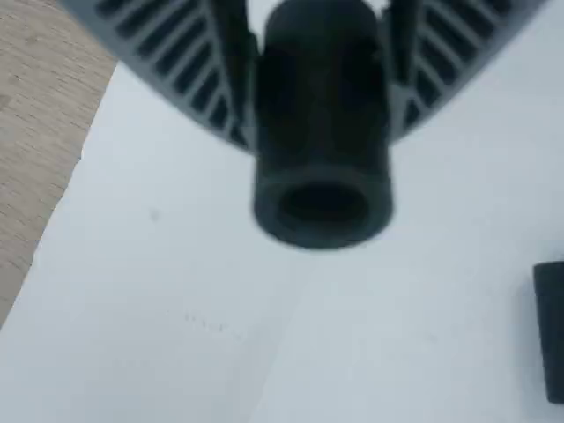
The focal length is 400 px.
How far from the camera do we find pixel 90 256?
221 millimetres

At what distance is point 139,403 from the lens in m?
0.227

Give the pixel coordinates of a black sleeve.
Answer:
[322,141]

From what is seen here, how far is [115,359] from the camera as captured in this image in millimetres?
226

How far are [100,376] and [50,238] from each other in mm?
82

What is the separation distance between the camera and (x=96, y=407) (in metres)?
0.224

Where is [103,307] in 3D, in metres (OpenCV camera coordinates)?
(-0.106, 0.054, 0.224)

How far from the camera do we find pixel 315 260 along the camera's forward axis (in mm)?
239

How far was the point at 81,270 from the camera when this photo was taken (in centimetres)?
22.1

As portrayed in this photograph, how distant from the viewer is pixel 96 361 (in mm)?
225

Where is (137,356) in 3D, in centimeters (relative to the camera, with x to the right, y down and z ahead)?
(-8.8, 8.2, 22.7)

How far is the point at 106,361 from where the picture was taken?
0.739 ft
